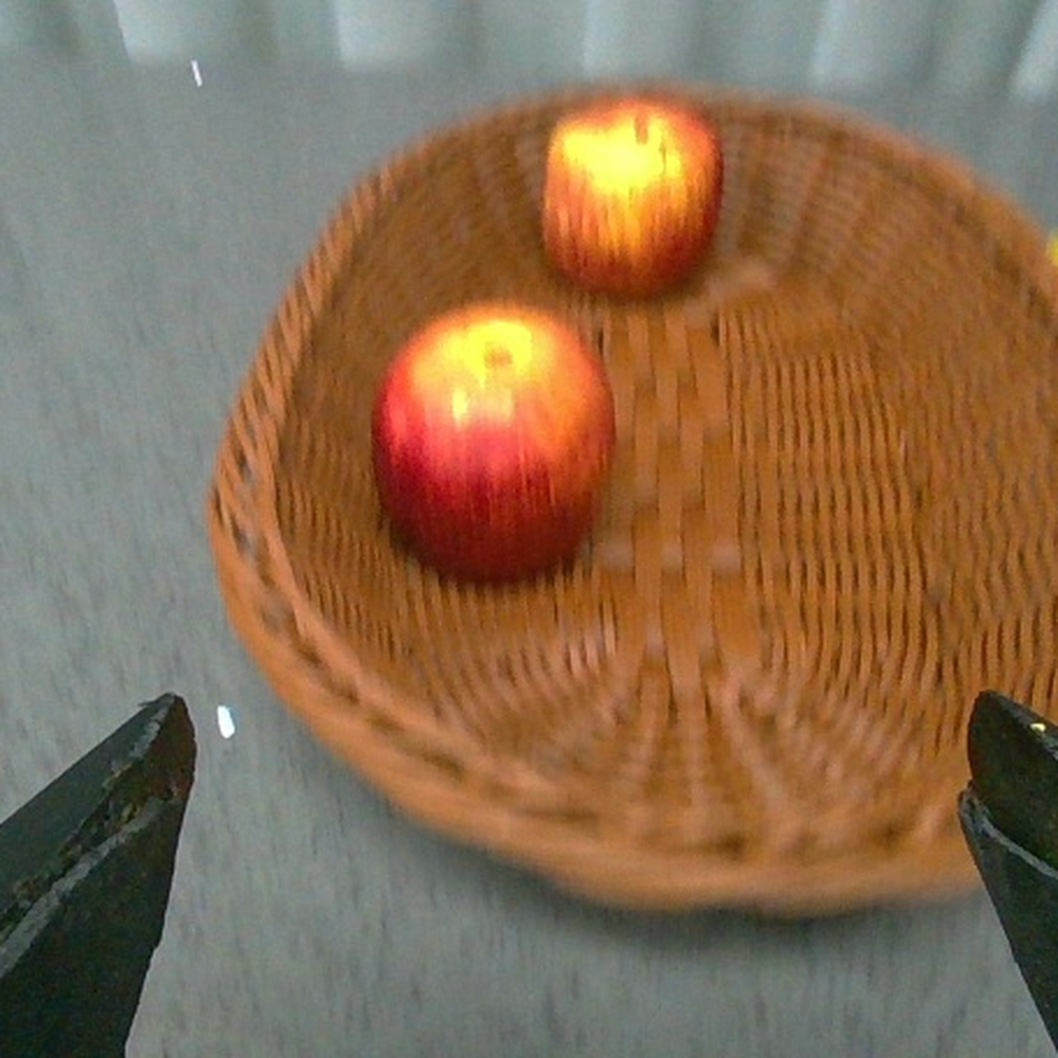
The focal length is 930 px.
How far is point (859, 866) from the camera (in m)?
0.15
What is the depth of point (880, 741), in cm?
23.1
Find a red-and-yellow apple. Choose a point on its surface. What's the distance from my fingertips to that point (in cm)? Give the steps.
Where the fingertips would meet: pixel (561, 709), depth ≈ 10.2 cm
Red-and-yellow apple: pixel (493, 414), depth ≈ 23.6 cm
Ahead = object depth - fingertip depth = 23.6 - 10.2 = 13.4 cm
Right of the fingertips ≈ -0.6 cm
Down from the fingertips ≈ -4.7 cm
Total distance = sqrt(ahead^2 + right^2 + down^2) = sqrt(13.4^2 + (-0.6)^2 + (-4.7)^2) = 14.2 cm
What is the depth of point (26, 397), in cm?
36.8
